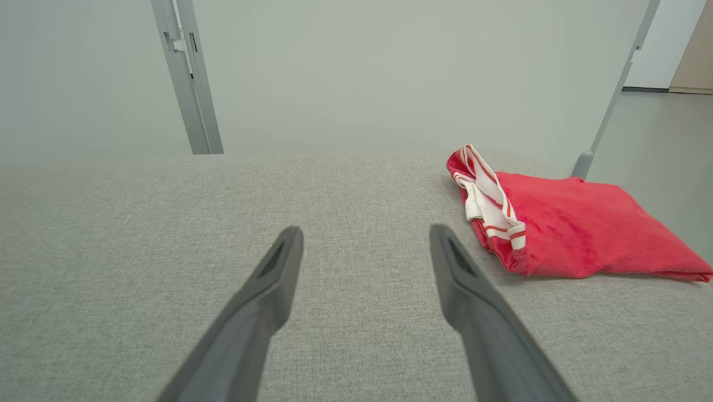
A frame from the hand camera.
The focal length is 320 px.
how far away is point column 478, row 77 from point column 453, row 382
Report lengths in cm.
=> approx. 69.8 cm
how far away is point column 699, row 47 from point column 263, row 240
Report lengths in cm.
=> approx. 416.8 cm
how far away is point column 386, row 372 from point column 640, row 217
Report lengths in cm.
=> approx. 29.4 cm
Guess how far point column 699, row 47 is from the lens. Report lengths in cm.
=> approx. 267.2 cm
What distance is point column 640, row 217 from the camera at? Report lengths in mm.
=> approx. 300 mm
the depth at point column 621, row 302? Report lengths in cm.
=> approx. 24.2 cm
